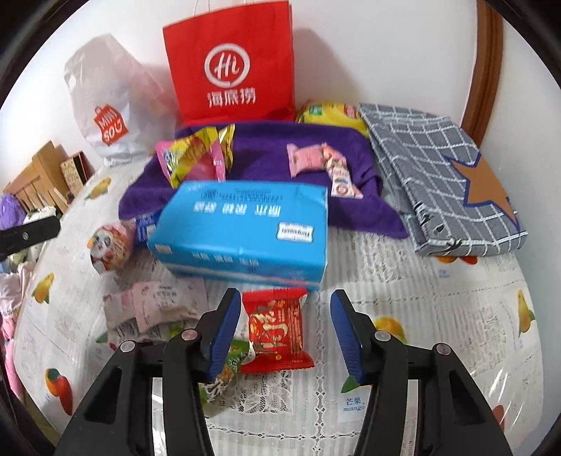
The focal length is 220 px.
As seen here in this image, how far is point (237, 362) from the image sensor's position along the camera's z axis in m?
0.143

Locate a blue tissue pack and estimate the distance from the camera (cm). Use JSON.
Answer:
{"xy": [242, 232], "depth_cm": 16.3}

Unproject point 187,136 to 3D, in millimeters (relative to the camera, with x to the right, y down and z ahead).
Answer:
(-189, -196, 353)

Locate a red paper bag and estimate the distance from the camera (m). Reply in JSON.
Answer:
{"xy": [231, 67], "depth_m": 0.274}

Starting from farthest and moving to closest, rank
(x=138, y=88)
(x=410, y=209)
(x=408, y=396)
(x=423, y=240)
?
(x=138, y=88)
(x=410, y=209)
(x=423, y=240)
(x=408, y=396)

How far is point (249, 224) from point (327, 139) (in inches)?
10.18

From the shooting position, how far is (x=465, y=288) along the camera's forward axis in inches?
7.03

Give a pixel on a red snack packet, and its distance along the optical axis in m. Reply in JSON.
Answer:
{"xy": [277, 333], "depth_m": 0.150}

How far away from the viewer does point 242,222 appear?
168mm

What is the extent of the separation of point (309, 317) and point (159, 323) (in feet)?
0.453

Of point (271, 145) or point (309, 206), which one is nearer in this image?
point (309, 206)

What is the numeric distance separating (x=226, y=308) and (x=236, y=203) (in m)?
0.107

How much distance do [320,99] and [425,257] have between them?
0.397m

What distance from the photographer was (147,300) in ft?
0.530

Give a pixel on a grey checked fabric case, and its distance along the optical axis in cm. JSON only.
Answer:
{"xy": [438, 175], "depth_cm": 26.7}

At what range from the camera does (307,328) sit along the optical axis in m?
0.171

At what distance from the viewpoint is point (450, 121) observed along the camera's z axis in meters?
0.299

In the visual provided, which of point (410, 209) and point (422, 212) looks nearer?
point (422, 212)

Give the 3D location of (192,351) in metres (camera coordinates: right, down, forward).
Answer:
(-0.035, 0.042, 0.068)

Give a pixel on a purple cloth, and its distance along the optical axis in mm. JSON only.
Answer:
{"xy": [267, 154], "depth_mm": 334}

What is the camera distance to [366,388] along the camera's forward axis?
0.132 meters

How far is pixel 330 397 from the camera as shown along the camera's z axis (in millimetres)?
130
